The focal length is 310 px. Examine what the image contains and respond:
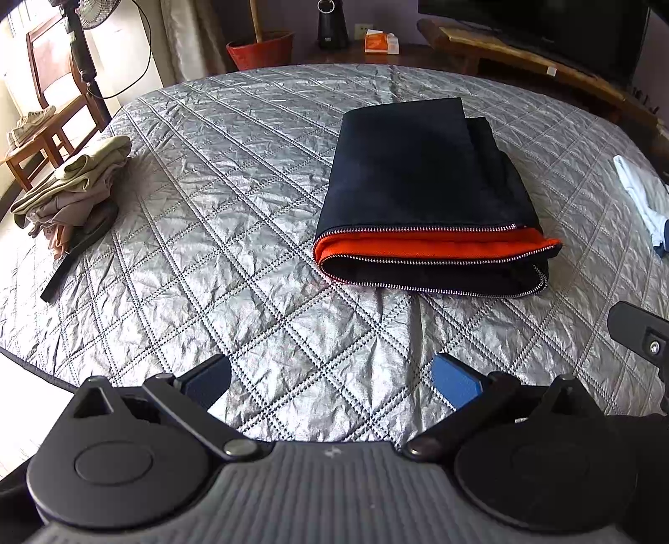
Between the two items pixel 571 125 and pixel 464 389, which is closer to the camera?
pixel 464 389

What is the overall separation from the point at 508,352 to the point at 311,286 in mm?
158

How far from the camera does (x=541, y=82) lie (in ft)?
2.440

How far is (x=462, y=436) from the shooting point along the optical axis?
0.063m

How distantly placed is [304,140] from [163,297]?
24.0 centimetres

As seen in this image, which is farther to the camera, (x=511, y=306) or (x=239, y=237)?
(x=239, y=237)

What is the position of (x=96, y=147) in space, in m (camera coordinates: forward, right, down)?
(0.284, -0.303, -0.172)

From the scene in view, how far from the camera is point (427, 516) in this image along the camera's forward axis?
0.040 meters

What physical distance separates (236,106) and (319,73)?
0.563 feet

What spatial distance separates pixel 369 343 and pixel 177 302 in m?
0.158

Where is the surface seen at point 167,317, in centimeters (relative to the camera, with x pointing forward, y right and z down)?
(22.7, -13.4, 2.9)

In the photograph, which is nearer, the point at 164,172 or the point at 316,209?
the point at 316,209

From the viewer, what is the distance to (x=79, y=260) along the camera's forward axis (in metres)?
0.269

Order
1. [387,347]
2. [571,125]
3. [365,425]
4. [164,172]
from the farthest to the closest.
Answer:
[571,125], [164,172], [387,347], [365,425]

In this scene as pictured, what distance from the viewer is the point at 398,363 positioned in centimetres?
20.0

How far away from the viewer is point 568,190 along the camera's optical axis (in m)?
0.290

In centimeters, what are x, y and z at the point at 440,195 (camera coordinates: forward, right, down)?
(21.1, 7.9, -6.3)

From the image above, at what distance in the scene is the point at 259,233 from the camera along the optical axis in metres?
0.267

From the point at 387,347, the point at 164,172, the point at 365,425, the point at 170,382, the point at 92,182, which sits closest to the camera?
the point at 170,382

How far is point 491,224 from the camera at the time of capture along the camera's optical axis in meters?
0.182

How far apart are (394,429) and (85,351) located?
0.871 feet

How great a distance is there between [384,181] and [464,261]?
0.086m

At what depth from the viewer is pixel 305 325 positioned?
8.62 inches
